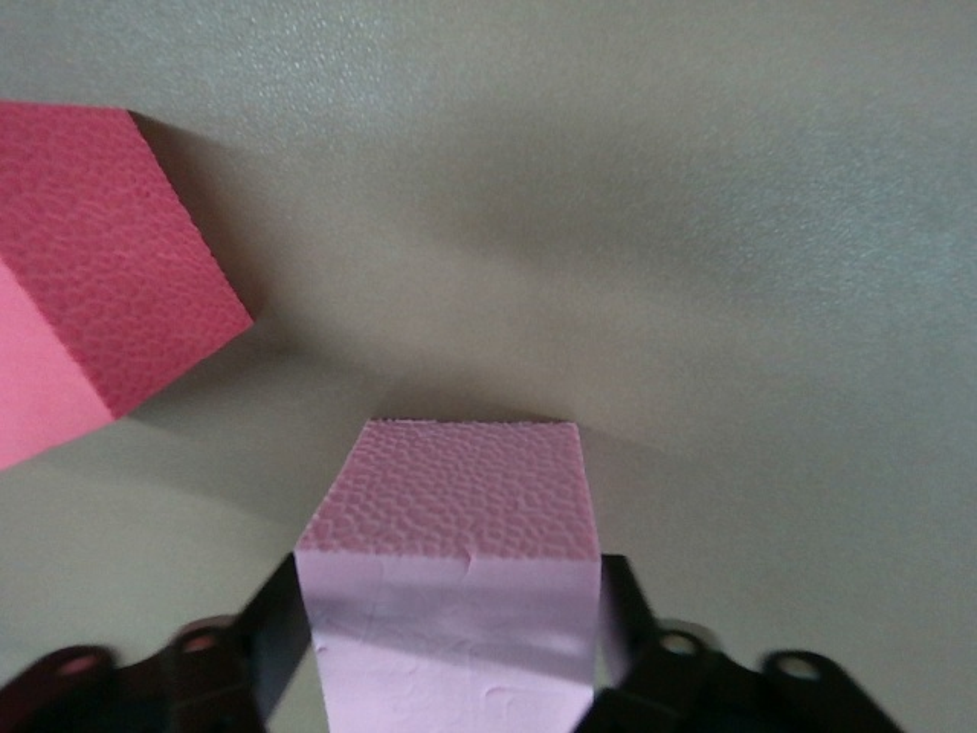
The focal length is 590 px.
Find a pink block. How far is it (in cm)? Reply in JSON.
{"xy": [449, 556], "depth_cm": 11.5}
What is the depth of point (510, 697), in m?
0.128
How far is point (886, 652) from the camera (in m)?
0.196
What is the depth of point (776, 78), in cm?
13.4
